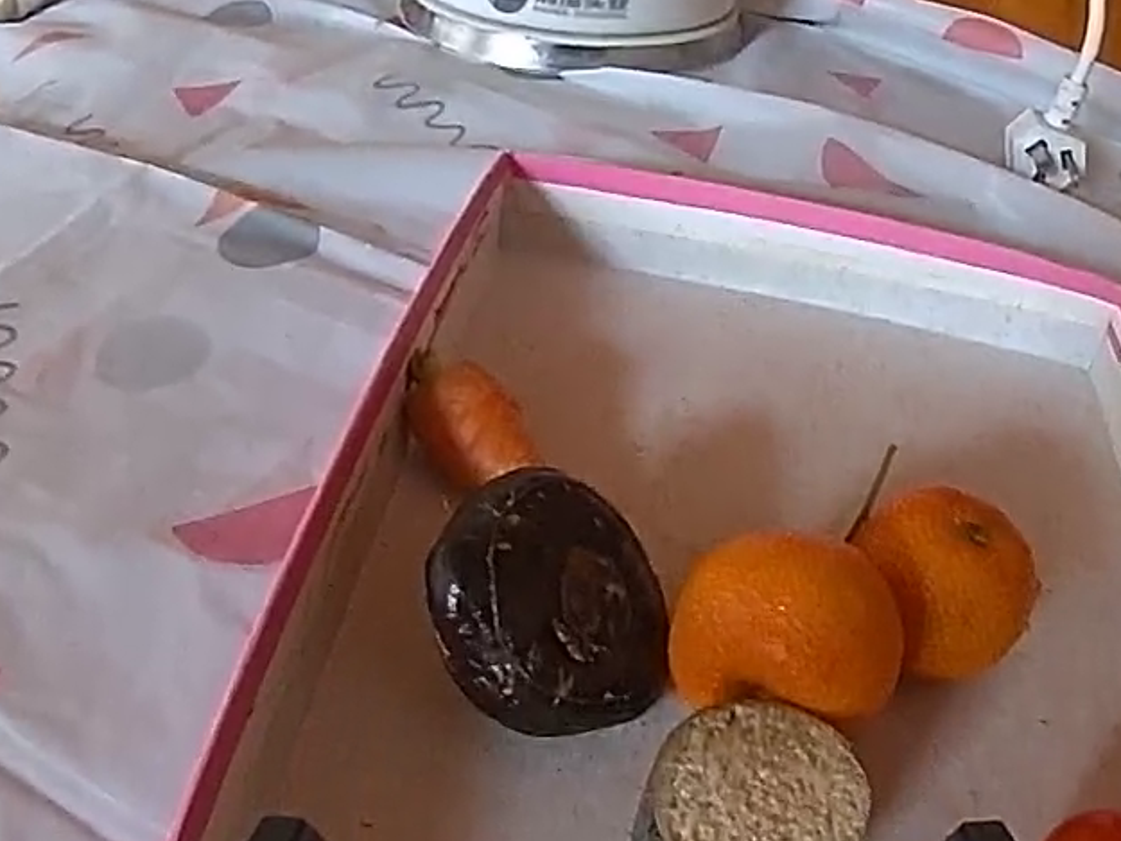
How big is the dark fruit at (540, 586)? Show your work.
Actual span ~ 4.6 cm
Opposite edges: (503, 476), (588, 730)
Apparent span = sqrt((588 - 503)**2 + (730 - 476)**2) = 268 px
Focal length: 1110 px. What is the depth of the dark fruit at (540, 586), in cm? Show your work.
Distance from the camera = focal length * actual span / apparent span = 1110 * 4.6 / 268 = 19.1 cm
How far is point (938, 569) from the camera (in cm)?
19.6
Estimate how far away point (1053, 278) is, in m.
0.294
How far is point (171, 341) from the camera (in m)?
0.267
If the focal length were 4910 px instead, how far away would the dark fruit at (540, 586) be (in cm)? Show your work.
Distance from the camera = focal length * actual span / apparent span = 4910 * 4.6 / 268 = 84.3 cm
